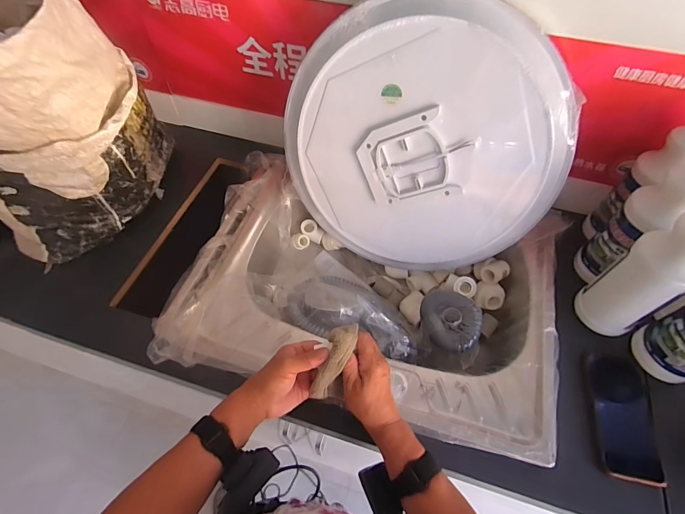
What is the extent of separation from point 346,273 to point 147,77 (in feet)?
1.923

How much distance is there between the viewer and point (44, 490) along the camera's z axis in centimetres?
115.3

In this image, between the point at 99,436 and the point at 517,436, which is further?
the point at 99,436

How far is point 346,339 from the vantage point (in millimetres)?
453

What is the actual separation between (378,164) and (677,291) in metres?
0.434

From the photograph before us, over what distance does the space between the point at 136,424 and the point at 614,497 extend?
1325 mm

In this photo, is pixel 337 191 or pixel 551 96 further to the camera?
pixel 337 191

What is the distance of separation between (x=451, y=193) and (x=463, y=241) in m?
0.096

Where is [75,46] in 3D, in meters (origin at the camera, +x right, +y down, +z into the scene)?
(-0.305, -0.240, 0.419)

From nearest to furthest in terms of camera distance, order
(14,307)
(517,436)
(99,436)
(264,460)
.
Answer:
(264,460)
(517,436)
(14,307)
(99,436)

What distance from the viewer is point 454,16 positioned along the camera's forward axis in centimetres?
46.5

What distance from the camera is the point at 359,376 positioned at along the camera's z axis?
445 mm

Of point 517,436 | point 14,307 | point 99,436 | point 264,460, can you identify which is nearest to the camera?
point 264,460

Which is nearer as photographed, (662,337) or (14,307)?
(662,337)

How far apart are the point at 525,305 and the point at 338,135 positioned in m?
0.416

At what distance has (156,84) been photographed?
779mm

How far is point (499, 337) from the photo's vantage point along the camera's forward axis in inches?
25.26

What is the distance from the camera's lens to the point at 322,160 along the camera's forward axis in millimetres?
630

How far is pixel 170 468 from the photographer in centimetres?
36.3

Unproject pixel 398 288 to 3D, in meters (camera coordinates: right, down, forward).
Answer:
(0.115, 0.064, 0.758)

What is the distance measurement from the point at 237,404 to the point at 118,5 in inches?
28.63

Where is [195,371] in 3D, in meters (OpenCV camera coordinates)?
(-0.222, 0.173, 0.554)

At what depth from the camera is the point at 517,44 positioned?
1.504 ft
